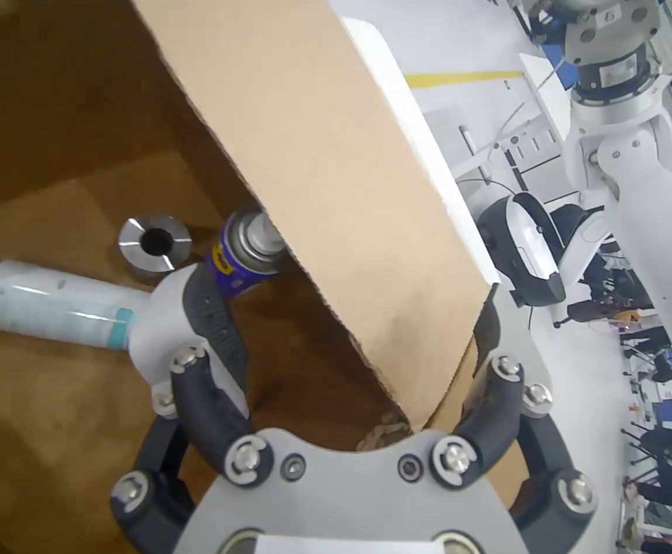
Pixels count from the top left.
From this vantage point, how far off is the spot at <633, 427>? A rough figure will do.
Looks like 270 cm.
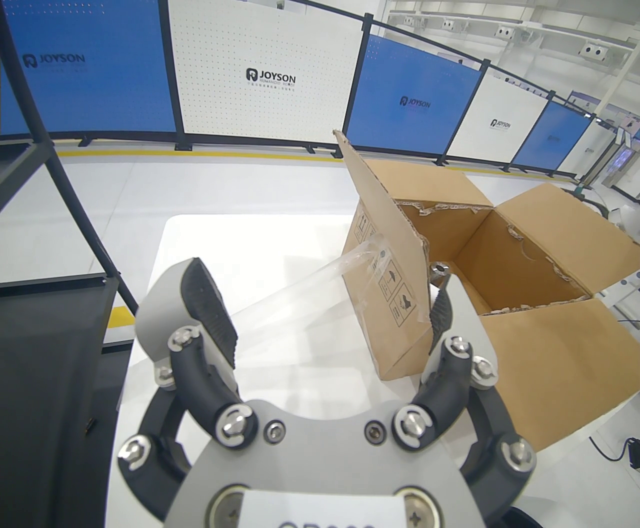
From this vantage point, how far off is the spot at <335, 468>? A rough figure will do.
Looks like 5 cm.
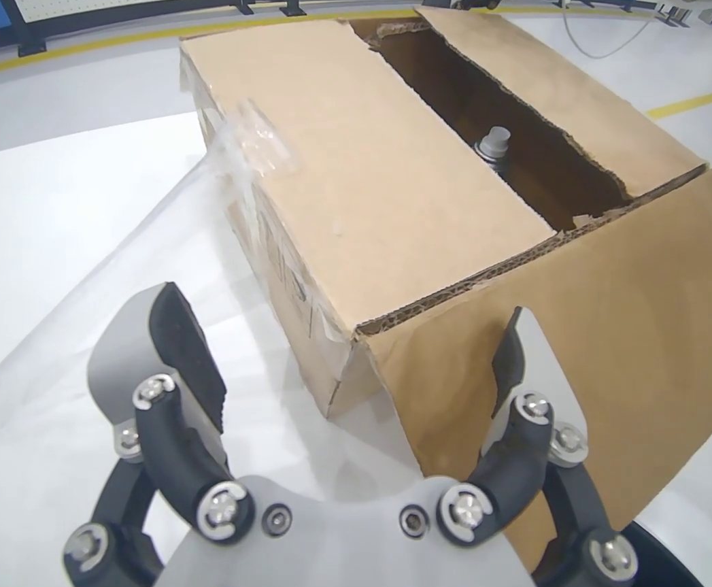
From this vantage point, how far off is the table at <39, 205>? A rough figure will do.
Looks like 31 cm.
